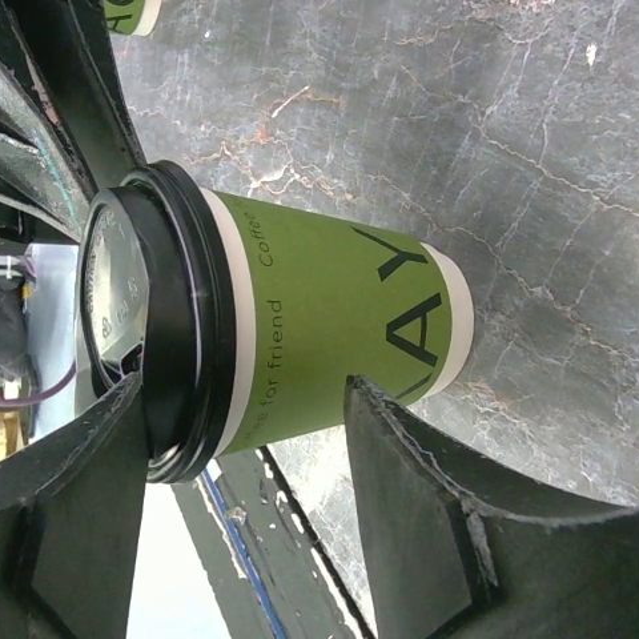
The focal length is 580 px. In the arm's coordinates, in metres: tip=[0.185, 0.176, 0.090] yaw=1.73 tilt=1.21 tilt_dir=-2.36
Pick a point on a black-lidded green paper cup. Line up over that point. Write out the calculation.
Black-lidded green paper cup: pixel (266, 298)
Going straight down, the gripper lands at: (292, 382)
Error right in the image ≈ 0.008 m, after correcting for the viewing angle (in raw pixels, the point is left of the landing spot)
Error up in the image ≈ 0.023 m
Image right, in the arm's axes = (cos(yaw), sin(yaw)) = (cos(1.73), sin(1.73)) = (-0.159, 0.987)
Image up, in the arm's axes = (-sin(yaw), cos(yaw)) = (-0.987, -0.159)
Move = error right * image right + error up * image up = 0.008 * (-0.159, 0.987) + 0.023 * (-0.987, -0.159) = (-0.024, 0.004) m
New position = tip + move = (0.185, 0.176) + (-0.024, 0.004) = (0.161, 0.180) m
Length of the move = sqrt((-0.024)^2 + 0.004^2) = 0.024 m
Already lined up (within 0.02 m)? 0.024 >= 0.02, so no
